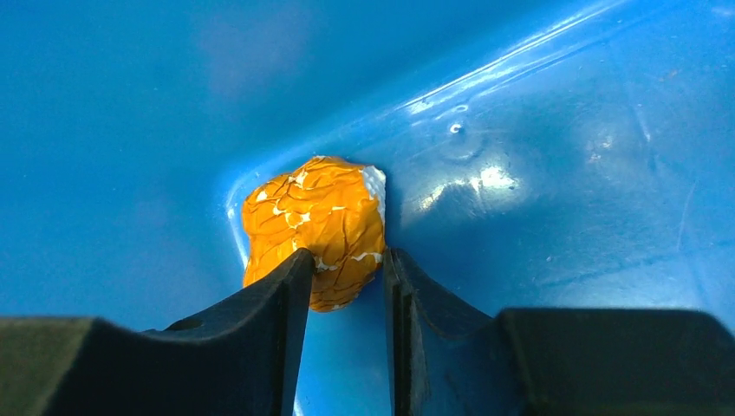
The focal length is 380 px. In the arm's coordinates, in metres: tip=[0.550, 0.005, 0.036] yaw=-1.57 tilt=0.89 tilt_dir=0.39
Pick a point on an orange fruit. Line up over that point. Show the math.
Orange fruit: pixel (315, 210)
Spot straight below the gripper: (347, 255)
Gap right in the image ≈ -0.010 m
Gap up in the image ≈ 0.018 m
Image right, in the arm's axes = (cos(yaw), sin(yaw)) = (cos(-1.57), sin(-1.57)) = (0.001, -1.000)
Image up, in the arm's axes = (-sin(yaw), cos(yaw)) = (1.000, 0.001)
Move = gap right · image right + gap up · image up = -0.010 · (0.001, -1.000) + 0.018 · (1.000, 0.001) = (0.018, 0.010) m
Goal = tip + move = (0.550, 0.005) + (0.018, 0.010) = (0.568, 0.015) m
Distance to move = √(0.018² + 0.010²) = 0.021 m
Lined up before the move (within 0.02 m)? 0.021 ≥ 0.02, so no
